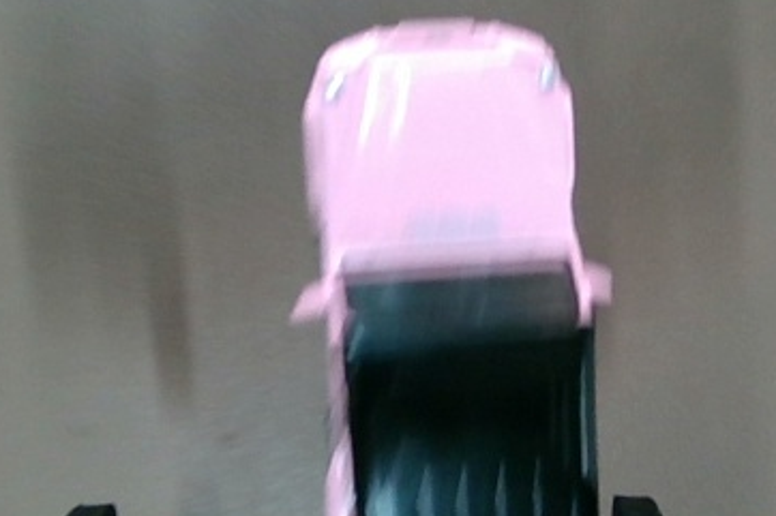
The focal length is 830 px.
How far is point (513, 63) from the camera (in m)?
0.17
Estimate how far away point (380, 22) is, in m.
0.18
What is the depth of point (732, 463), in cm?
19.3
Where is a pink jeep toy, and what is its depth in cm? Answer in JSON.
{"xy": [455, 292], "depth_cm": 13.9}
